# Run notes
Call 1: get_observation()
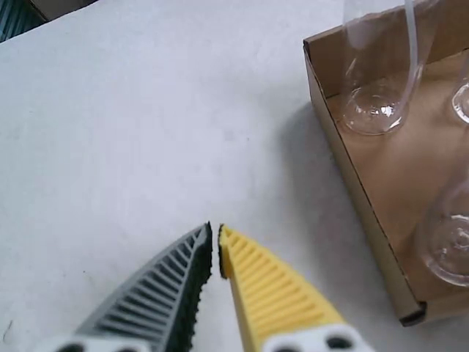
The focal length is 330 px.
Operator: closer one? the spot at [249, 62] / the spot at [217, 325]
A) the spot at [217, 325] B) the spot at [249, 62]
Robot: A)
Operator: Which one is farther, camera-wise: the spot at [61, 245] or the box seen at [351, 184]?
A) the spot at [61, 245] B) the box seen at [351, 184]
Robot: A)
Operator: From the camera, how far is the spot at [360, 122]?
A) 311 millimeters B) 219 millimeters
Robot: B)
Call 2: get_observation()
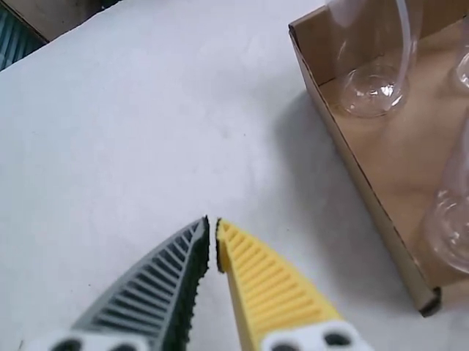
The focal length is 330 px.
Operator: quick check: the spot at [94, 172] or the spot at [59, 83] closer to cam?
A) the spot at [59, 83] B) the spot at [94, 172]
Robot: B)
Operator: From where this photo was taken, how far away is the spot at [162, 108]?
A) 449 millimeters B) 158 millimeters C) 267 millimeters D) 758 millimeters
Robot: C)
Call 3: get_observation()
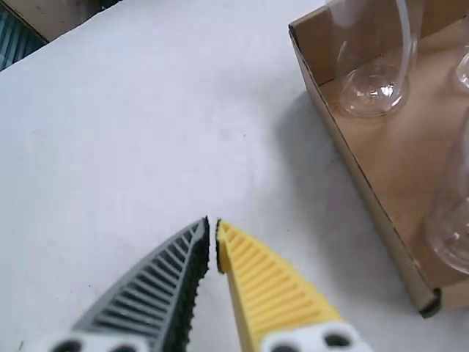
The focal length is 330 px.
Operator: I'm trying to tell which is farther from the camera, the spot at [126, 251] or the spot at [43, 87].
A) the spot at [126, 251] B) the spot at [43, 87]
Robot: B)
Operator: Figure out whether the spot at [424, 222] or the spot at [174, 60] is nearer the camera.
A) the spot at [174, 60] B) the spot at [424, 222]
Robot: B)
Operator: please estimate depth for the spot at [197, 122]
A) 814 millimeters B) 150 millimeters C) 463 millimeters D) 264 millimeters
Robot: D)
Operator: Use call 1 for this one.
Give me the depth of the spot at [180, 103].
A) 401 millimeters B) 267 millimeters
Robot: B)
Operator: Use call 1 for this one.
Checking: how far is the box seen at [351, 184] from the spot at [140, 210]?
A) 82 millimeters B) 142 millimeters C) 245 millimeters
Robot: B)
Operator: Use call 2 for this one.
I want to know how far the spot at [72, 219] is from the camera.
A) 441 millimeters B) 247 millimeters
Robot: B)
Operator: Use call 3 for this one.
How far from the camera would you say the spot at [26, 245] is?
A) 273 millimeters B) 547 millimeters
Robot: A)
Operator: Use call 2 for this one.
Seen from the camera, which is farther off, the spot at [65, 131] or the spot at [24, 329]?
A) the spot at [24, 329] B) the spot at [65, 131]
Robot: B)
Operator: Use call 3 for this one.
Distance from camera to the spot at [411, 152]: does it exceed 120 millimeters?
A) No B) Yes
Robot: B)
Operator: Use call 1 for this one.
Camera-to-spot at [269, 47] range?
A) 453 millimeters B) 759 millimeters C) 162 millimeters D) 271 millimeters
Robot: D)
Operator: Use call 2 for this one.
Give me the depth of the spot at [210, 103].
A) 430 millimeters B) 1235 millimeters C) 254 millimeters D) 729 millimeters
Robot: C)
